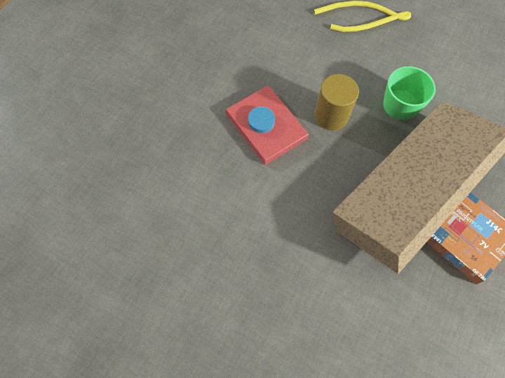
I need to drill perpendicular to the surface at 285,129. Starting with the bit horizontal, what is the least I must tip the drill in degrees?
90°.

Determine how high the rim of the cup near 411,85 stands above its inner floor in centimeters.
3.4 centimeters.

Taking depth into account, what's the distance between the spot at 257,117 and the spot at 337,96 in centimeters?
8.5 centimeters.

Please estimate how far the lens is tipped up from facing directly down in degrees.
22°.

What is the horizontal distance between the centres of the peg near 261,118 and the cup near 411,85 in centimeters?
15.9 centimeters.

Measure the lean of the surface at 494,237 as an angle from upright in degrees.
90°.

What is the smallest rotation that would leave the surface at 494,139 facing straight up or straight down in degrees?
20°.

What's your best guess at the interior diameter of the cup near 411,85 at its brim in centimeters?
4.6 centimeters.

